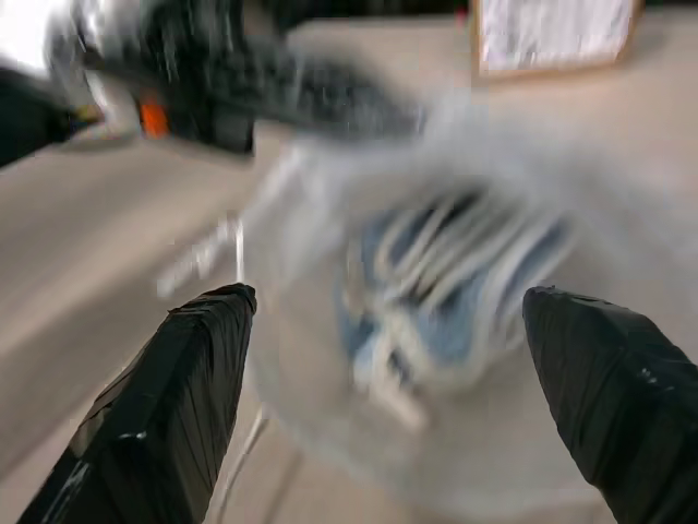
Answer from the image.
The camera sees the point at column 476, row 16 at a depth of 0.402 m.
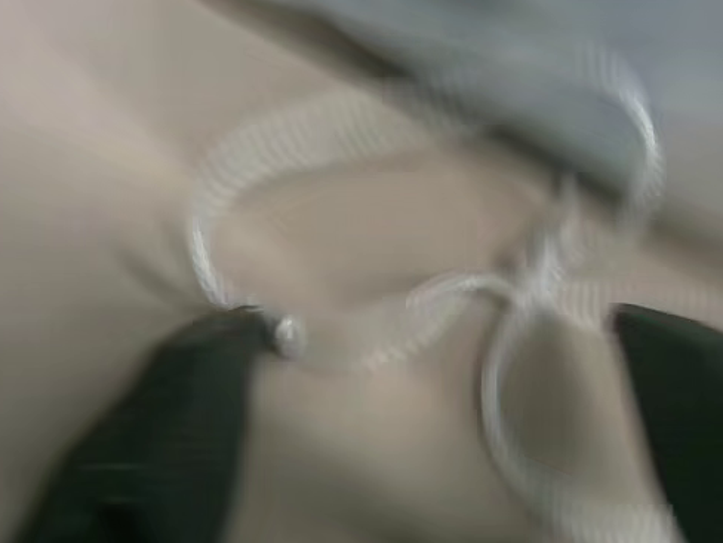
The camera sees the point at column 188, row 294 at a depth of 0.104 m.
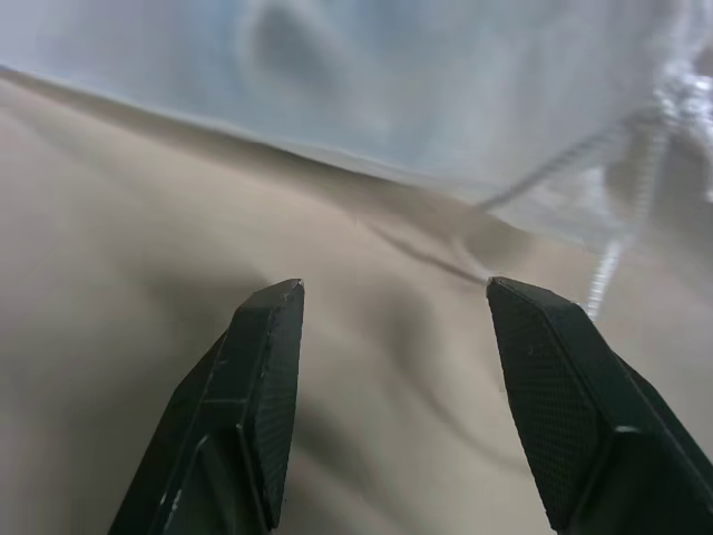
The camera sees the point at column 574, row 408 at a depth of 0.063 m.
